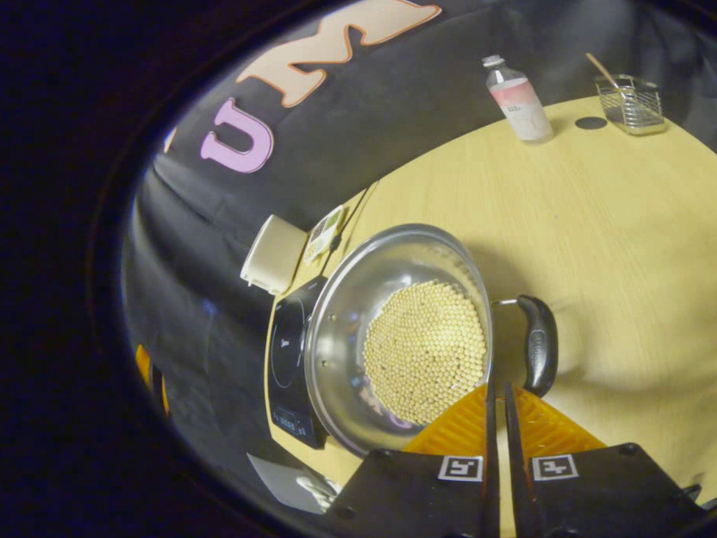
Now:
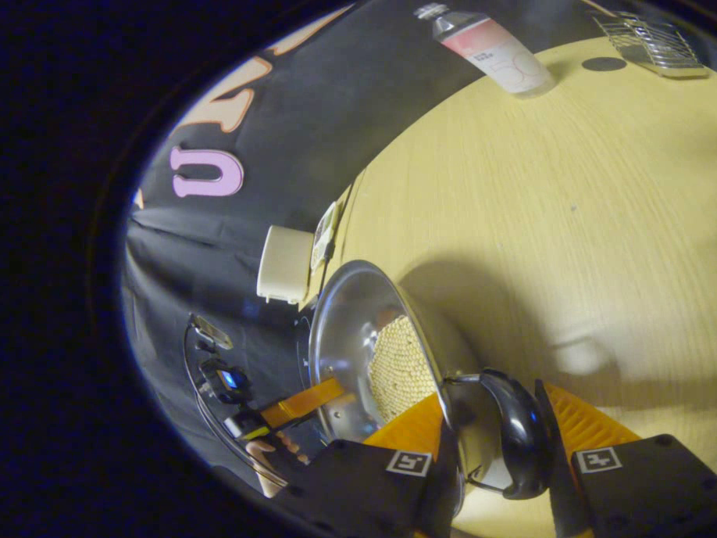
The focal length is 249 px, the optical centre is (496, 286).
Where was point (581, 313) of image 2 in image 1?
[562, 270]
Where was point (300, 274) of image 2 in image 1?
[287, 266]
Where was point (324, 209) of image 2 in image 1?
[326, 212]
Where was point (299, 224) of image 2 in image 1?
[296, 221]
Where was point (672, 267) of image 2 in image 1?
[617, 242]
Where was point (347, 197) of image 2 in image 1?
[356, 203]
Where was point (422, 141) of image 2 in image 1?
[441, 165]
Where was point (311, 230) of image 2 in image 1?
[306, 229]
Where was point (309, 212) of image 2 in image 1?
[308, 212]
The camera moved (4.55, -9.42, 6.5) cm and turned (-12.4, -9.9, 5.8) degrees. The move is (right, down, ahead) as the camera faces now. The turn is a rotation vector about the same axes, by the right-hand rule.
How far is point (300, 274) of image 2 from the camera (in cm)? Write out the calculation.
Match in image 1: (287, 266)
Lens distortion: too large to triangulate
Depth ~ 57.3 cm
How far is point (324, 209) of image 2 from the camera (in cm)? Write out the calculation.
Match in image 1: (326, 212)
Lens distortion: too large to triangulate
Depth ~ 55.3 cm
